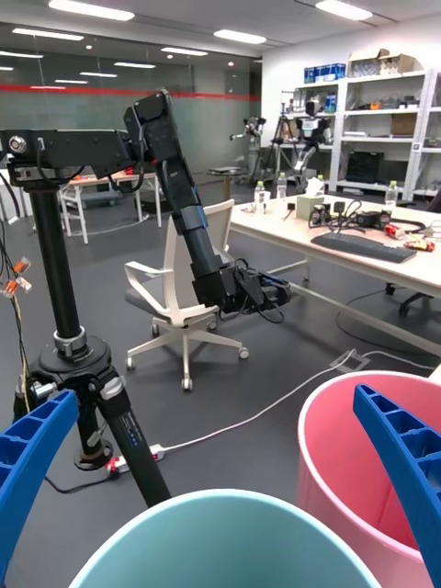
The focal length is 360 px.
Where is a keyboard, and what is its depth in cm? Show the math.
Location: (337, 242)
Opposite edges: (316, 236), (412, 257)
Span in the image = sqrt((412 - 316)^2 + (257 - 236)^2) = 98 px
True span: about 43.0 cm
Depth = focal length * true span / span in the image = 360 * 43.0 / 98 = 158.0 cm
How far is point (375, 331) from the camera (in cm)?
236.9
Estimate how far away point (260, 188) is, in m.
2.21
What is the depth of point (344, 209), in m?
2.19
